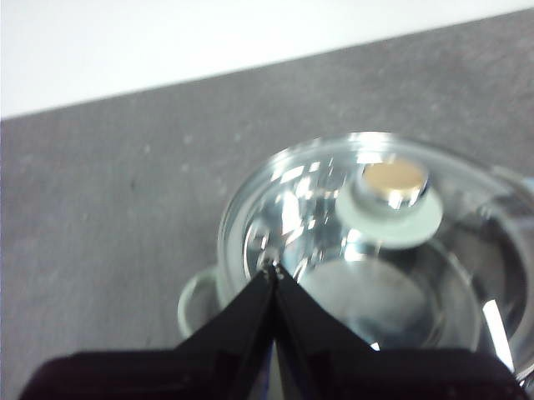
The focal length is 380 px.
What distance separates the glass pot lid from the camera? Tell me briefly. Roughly 238 millimeters.
